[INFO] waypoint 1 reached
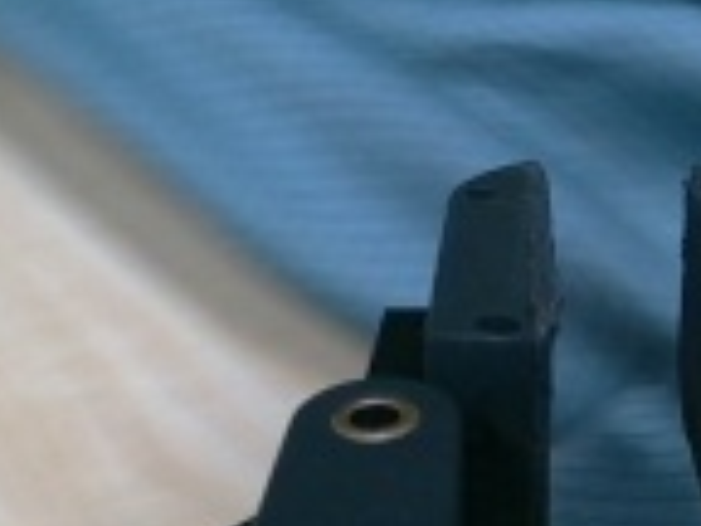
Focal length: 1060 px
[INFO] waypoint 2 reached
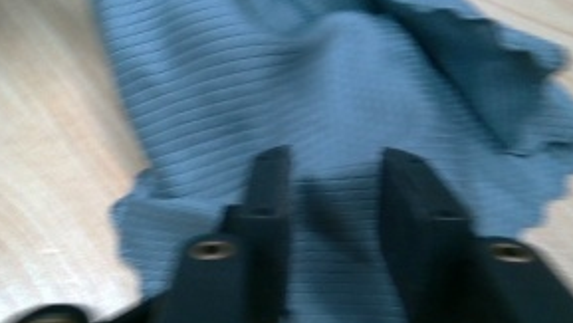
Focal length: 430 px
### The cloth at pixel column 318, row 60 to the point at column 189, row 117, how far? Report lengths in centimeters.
The Euclidean distance from the cloth at pixel column 318, row 60 to the point at column 189, row 117 measures 3.6 cm.

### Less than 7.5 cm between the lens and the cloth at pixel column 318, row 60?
No

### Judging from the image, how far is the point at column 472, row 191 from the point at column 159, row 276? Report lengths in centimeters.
A string stretched from the point at column 472, row 191 to the point at column 159, row 276 would measure 8.3 cm.

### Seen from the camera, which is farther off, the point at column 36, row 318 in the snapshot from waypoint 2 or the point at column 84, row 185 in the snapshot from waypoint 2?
Out of the point at column 36, row 318 in the snapshot from waypoint 2 and the point at column 84, row 185 in the snapshot from waypoint 2, the one further from the camera is the point at column 84, row 185 in the snapshot from waypoint 2.

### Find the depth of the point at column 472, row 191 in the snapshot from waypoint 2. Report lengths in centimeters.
Judging by eye, the point at column 472, row 191 in the snapshot from waypoint 2 is 11.1 cm from the camera.

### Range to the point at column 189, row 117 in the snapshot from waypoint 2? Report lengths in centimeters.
The point at column 189, row 117 in the snapshot from waypoint 2 appears at a camera distance of 11.1 cm.

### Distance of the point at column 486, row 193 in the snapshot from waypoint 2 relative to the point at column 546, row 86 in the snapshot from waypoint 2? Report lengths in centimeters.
Straight-line distance, the point at column 546, row 86 in the snapshot from waypoint 2 to the point at column 486, row 193 in the snapshot from waypoint 2: 3.7 cm.

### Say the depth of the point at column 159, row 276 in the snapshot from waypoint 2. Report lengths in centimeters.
The camera's distance to the point at column 159, row 276 in the snapshot from waypoint 2 comes out to 10.8 cm.

